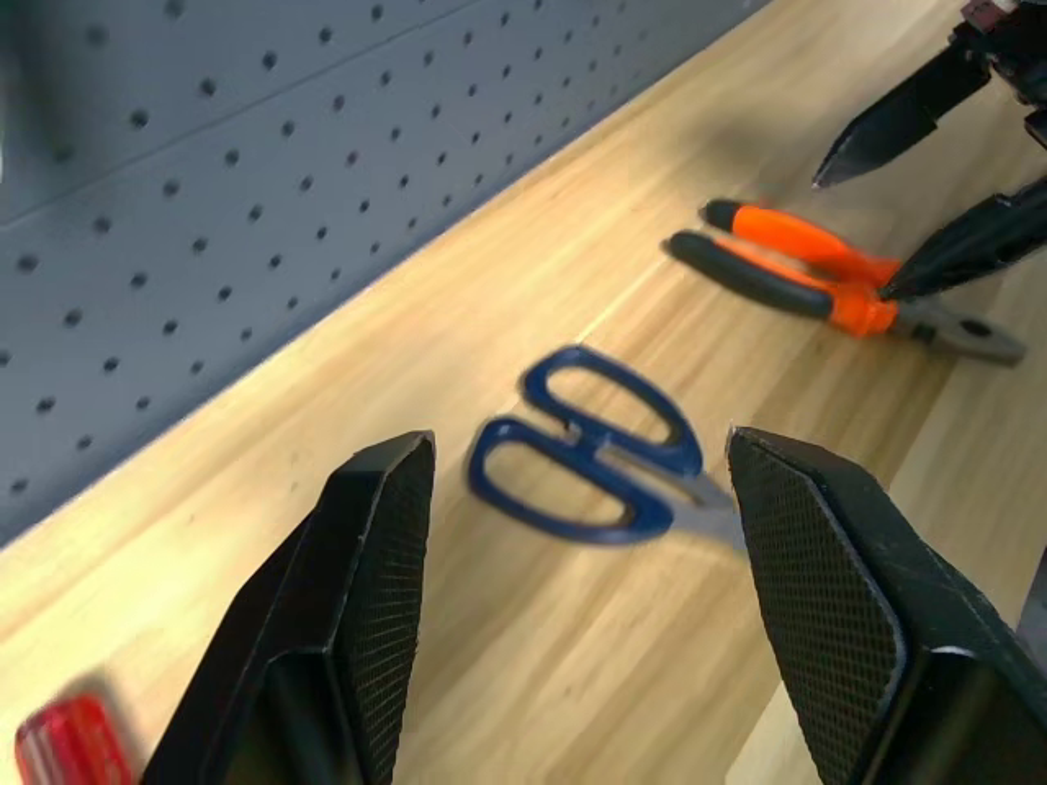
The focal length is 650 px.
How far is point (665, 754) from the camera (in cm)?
19.6
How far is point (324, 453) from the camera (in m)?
0.259
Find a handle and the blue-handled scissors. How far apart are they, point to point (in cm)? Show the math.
Handle: pixel (648, 515), depth ≈ 23.5 cm
Blue-handled scissors: pixel (591, 440), depth ≈ 25.8 cm
Difference in the image plane ≈ 3.2 cm
Depth difference = 25.8 - 23.5 = 2.3 cm
Distance = √(difference in the image plane² + depth difference²) = √(3.2² + 2.3²) = 3.9 cm
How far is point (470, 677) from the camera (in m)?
0.210
